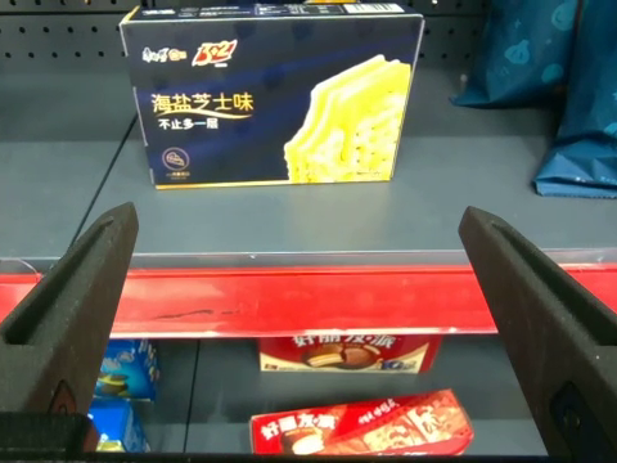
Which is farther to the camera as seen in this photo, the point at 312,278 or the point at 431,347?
the point at 431,347

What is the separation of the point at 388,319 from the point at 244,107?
17.0 cm

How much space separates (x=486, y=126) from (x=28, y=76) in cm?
49.8

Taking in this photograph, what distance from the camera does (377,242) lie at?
27.0 centimetres

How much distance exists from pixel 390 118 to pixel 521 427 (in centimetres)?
56.9

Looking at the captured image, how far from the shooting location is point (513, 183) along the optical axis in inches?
12.82

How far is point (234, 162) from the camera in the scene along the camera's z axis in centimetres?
30.7

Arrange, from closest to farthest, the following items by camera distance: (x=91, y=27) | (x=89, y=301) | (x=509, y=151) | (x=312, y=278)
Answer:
(x=89, y=301), (x=312, y=278), (x=509, y=151), (x=91, y=27)

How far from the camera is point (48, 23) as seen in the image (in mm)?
452

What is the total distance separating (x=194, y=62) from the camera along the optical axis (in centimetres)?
25.7

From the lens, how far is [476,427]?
0.642 meters

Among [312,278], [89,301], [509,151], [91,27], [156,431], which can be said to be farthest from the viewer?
[156,431]

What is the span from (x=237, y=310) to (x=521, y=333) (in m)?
0.187

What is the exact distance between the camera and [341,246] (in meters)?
0.265

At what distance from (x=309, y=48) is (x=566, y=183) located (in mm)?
206

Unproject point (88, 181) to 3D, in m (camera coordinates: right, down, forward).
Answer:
(-0.167, -0.038, 0.302)

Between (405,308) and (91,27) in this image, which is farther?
(91,27)

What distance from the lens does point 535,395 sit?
9.5cm

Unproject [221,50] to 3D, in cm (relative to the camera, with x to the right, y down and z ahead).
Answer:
(-5.4, -11.2, 25.5)

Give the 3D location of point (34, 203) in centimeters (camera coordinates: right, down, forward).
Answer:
(-19.4, -2.0, 27.9)

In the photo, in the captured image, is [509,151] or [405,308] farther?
[509,151]

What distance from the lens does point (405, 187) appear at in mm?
318

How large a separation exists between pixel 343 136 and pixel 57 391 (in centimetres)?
26.9
